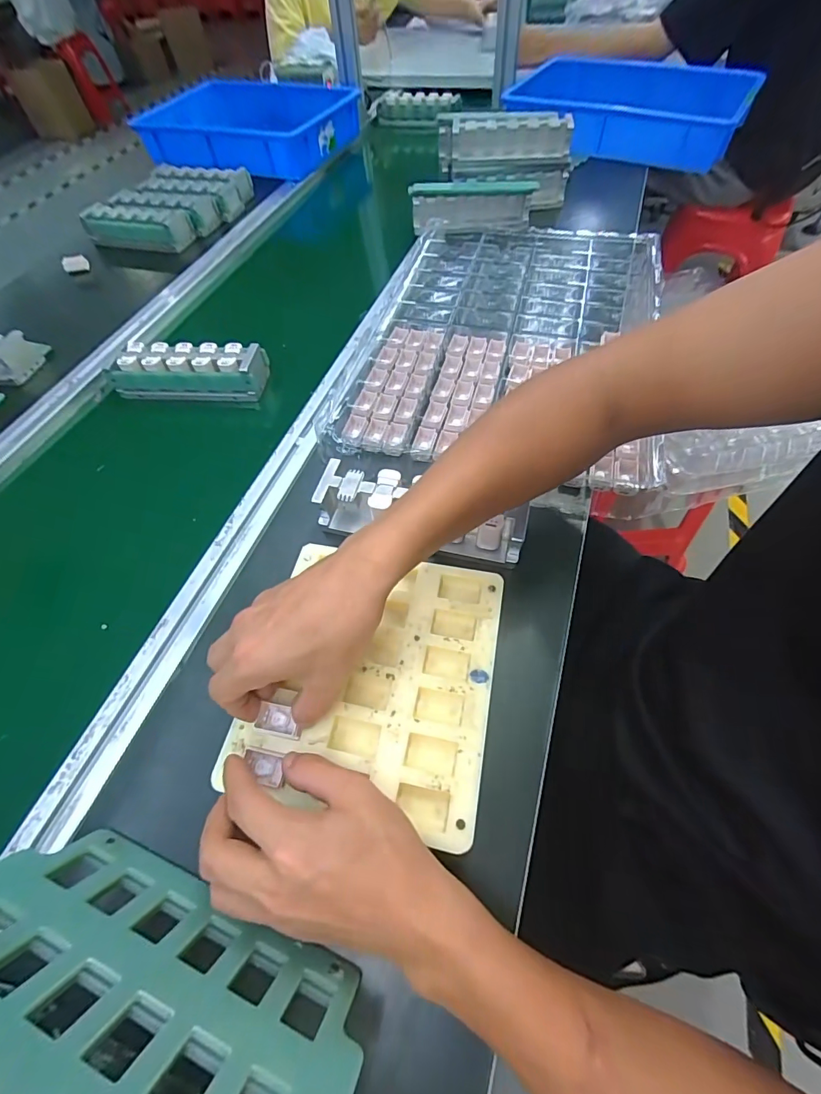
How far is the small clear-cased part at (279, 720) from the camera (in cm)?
31.3
